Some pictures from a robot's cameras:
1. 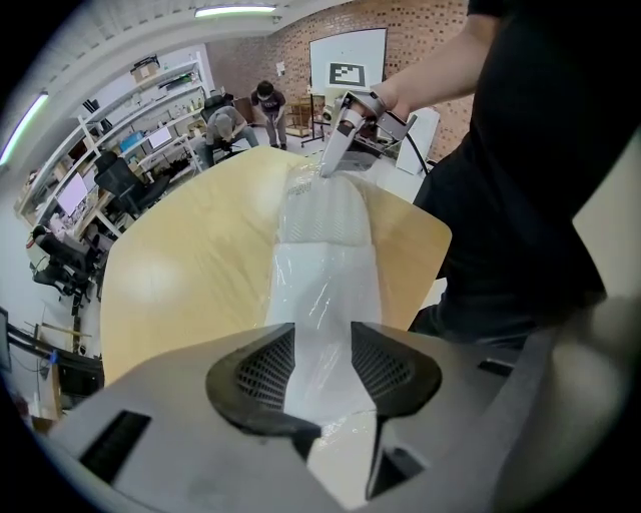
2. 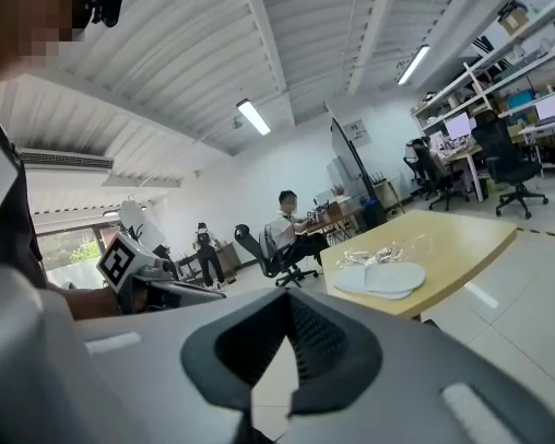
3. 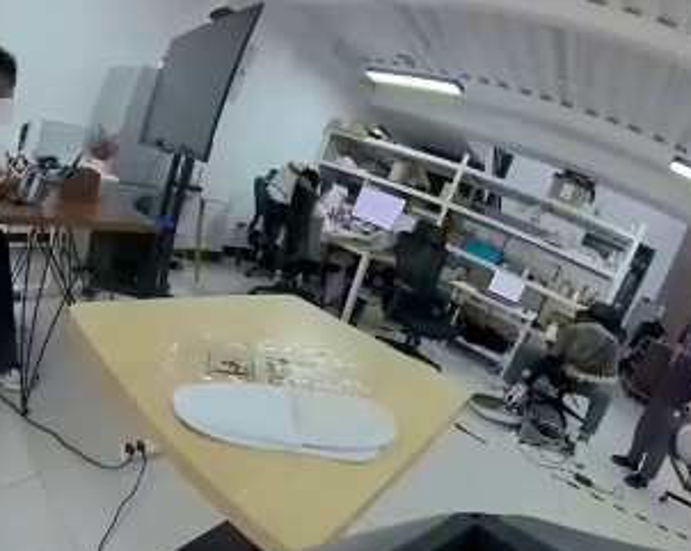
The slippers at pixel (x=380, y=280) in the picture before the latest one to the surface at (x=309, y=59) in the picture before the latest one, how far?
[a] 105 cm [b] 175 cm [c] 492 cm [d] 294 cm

d

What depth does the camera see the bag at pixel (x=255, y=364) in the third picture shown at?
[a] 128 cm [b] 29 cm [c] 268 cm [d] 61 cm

d

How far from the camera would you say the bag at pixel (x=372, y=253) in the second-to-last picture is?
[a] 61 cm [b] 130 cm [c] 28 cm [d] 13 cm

a

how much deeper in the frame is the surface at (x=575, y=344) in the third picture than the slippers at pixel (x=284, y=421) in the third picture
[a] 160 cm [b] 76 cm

a

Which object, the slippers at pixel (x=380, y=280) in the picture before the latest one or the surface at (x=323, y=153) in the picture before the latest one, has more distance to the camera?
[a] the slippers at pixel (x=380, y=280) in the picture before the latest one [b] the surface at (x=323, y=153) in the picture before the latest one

b

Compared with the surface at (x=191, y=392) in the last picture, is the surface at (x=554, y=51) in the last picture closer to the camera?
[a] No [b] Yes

a

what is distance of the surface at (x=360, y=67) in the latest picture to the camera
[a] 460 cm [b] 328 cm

a

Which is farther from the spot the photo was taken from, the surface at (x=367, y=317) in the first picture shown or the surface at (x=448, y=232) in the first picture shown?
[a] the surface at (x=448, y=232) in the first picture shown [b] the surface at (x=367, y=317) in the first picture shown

a

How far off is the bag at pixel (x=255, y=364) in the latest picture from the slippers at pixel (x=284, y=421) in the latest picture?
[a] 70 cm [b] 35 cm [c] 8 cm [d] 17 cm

d

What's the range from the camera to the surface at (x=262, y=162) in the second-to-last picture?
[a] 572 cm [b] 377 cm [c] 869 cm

b

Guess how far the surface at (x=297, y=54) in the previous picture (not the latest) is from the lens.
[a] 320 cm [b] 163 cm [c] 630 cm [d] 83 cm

b

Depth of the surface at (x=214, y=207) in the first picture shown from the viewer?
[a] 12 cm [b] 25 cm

b

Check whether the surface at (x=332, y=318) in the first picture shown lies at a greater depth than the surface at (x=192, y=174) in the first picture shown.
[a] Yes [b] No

b

